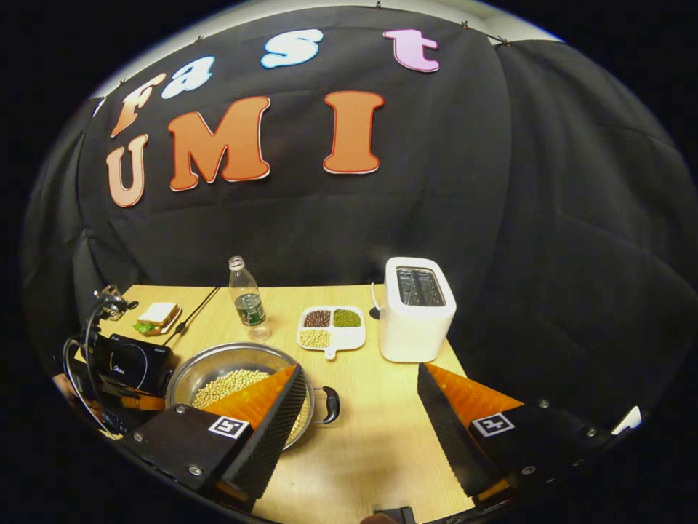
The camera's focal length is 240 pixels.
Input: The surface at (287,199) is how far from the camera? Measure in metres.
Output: approximately 0.629 m
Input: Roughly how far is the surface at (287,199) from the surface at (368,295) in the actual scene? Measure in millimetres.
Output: approximately 381 mm
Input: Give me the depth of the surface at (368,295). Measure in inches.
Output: approximately 25.1 in
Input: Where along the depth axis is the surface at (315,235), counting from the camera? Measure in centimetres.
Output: approximately 68.9 cm
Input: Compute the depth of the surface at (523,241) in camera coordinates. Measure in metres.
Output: approximately 0.553 m
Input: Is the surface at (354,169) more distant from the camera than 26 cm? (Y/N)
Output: Y
